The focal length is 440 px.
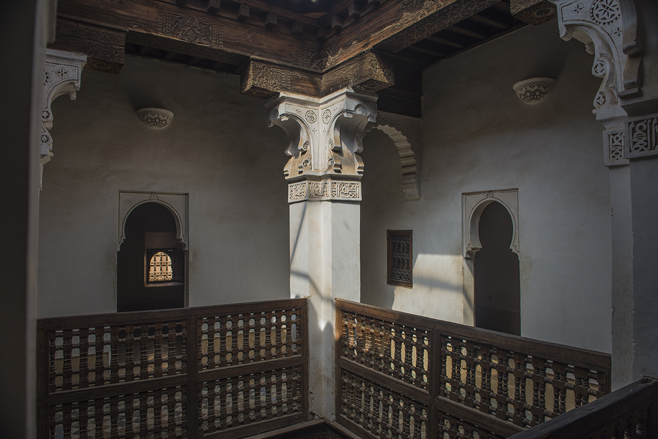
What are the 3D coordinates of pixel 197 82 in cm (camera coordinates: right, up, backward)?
(-208, 218, -691)

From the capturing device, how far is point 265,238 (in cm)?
762

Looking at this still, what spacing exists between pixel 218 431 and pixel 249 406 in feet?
1.17

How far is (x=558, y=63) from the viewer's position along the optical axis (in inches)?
205

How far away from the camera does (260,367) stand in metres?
4.38

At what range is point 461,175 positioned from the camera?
6.42m

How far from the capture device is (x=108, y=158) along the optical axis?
20.6 feet

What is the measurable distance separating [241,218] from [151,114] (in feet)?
7.05

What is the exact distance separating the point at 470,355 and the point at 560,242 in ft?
8.91

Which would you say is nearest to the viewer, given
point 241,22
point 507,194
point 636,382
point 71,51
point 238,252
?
point 636,382

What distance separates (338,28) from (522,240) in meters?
3.48

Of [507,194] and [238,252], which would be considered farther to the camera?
[238,252]

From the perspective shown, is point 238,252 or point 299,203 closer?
point 299,203

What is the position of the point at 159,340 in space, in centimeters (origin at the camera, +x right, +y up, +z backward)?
(-152, -109, -391)

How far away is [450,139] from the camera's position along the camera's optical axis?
660 cm

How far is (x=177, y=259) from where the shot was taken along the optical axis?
12352 millimetres

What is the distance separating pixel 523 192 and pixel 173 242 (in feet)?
31.8

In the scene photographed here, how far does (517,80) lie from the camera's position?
5.68 metres

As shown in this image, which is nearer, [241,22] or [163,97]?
[241,22]

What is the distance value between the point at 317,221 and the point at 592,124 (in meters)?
3.27

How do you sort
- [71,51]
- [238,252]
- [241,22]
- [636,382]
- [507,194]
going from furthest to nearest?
[238,252] > [507,194] > [241,22] > [71,51] > [636,382]

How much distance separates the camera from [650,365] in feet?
6.59

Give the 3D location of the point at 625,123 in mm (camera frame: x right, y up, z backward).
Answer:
(1431, 466, -2102)
